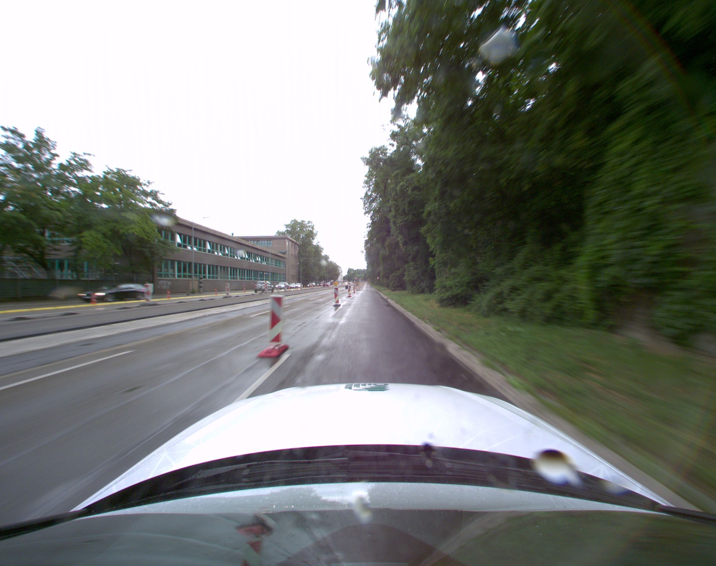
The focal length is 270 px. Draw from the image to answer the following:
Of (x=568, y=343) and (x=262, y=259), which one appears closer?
(x=568, y=343)

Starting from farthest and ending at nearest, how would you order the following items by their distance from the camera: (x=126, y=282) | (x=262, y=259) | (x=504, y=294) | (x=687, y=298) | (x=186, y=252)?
1. (x=262, y=259)
2. (x=186, y=252)
3. (x=126, y=282)
4. (x=504, y=294)
5. (x=687, y=298)

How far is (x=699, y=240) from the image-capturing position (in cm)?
445

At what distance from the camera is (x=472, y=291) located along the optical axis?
13105mm

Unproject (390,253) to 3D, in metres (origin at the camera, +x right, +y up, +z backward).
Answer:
(4.61, 4.71, -44.96)

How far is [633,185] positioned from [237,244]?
193 ft

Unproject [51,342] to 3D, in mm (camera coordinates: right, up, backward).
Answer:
(-8119, -1571, -6992)

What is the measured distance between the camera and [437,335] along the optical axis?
23.4ft

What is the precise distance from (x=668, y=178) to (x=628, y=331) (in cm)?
308

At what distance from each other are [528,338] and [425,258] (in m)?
16.5

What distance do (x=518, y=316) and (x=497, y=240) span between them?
493 cm

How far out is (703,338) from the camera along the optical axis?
4558 millimetres

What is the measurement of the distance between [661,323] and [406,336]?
17.0ft

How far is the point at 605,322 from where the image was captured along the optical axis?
20.9ft

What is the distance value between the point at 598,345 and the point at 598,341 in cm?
62

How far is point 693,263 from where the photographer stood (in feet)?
15.0

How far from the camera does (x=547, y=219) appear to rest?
1095 centimetres

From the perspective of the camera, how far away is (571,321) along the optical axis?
283 inches

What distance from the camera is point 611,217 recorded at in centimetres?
569

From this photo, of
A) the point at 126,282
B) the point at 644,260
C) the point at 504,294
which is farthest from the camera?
the point at 126,282

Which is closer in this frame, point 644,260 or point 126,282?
point 644,260

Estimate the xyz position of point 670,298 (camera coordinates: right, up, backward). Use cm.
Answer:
(559, -31, -487)
